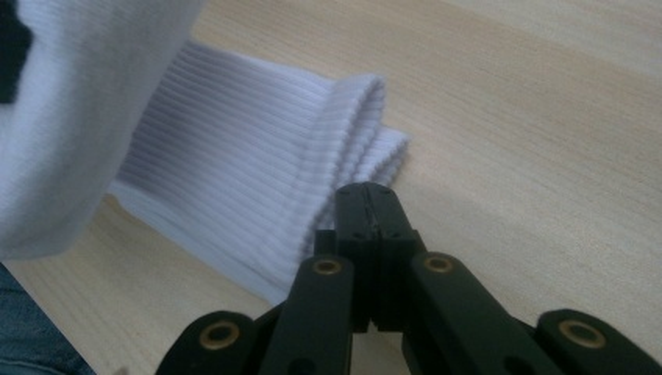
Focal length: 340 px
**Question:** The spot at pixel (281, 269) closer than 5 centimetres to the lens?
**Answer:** No

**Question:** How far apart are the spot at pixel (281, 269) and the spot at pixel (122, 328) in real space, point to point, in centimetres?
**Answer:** 8.3 centimetres

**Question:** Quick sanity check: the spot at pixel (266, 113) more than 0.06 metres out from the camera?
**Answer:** Yes

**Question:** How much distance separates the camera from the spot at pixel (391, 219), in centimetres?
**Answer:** 7.7 centimetres

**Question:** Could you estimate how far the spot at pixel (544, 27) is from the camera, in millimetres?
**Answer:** 122 millimetres

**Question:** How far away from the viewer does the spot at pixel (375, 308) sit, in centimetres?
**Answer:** 7.4 centimetres

